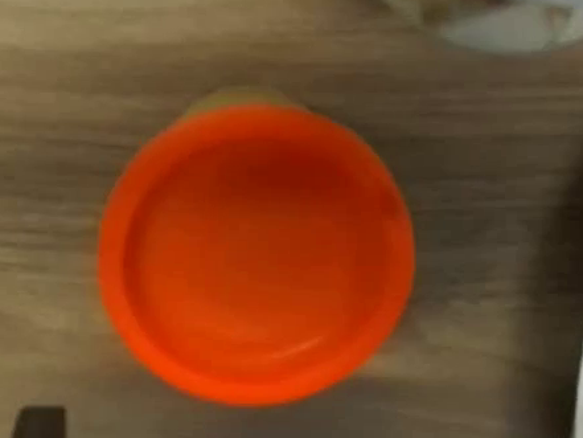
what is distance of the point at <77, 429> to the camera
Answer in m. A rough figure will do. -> Approximately 0.23m.
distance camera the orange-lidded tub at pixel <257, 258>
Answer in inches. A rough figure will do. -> Estimated at 6in.
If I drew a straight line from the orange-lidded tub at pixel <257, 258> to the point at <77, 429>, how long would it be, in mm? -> Best guess: 92mm.
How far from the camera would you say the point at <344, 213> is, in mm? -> Somewhere near 159mm.
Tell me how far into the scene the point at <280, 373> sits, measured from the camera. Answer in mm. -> Around 165mm.
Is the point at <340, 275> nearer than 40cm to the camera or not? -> Yes
